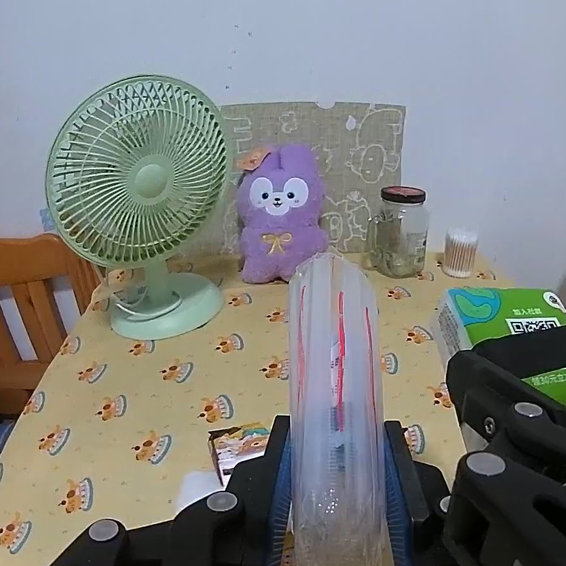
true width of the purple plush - 5.0in.
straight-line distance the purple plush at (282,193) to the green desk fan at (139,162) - 10.5in.
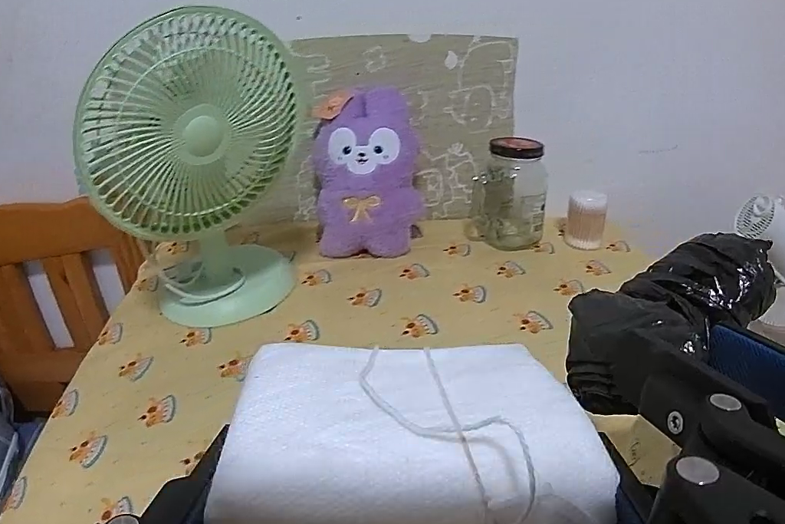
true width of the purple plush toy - 4.8in.
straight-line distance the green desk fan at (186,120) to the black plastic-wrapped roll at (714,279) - 14.7in.
